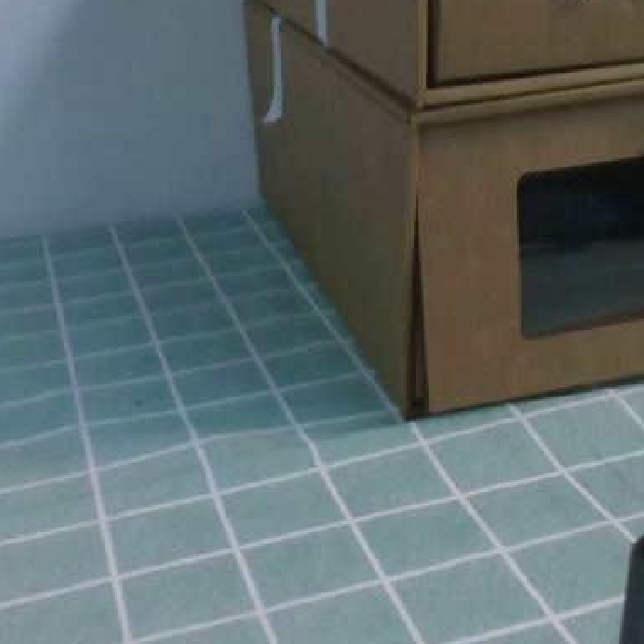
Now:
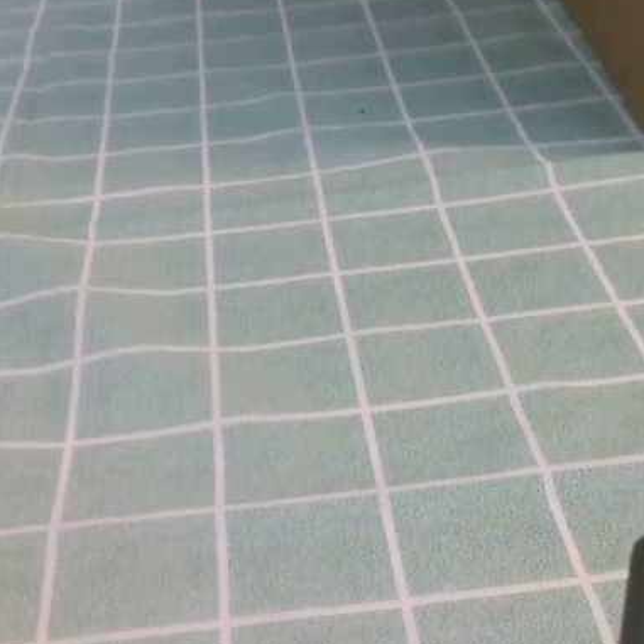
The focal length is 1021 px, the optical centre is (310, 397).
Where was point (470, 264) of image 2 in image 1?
[246, 553]
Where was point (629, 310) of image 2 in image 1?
[395, 586]
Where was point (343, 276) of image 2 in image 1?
[123, 579]
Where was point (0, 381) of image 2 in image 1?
out of view
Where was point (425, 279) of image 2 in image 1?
[203, 574]
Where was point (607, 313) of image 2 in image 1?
[376, 591]
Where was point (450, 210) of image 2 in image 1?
[225, 498]
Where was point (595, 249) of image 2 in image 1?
[361, 525]
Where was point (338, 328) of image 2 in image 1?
[118, 639]
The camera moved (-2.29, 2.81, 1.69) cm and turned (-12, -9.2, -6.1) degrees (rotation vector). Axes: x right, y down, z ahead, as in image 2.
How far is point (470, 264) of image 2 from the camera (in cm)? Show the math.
Same point in image 1: (246, 553)
Lens distortion: small
Without the rotation = (246, 553) rotated by (12, 9.2, 6.1) degrees = (406, 339)
Parallax in y = 339 - 264 = 75 px
Pixels from centre = 339 - 397 = -58 px
Depth = (focal length * move down - pixels from centre * move ahead) / parallax = (1021 * 2.81 - (-58) * 1.69) / 75 = (2869.01 - (-98.02)) / 75 = 2967.03 / 75 = 39.6 cm
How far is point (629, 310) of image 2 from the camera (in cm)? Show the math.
Same point in image 1: (395, 586)
Lens distortion: small
Without the rotation = (395, 586) rotated by (12, 9.2, 6.1) degrees = (551, 389)
Parallax in y = 389 - 310 = 79 px
Pixels from centre = 389 - 397 = -8 px
Depth = (focal length * move down - pixels from centre * move ahead) / parallax = (1021 * 2.81 - (-8) * 1.69) / 79 = (2869.01 - (-13.52)) / 79 = 2882.53 / 79 = 36.5 cm
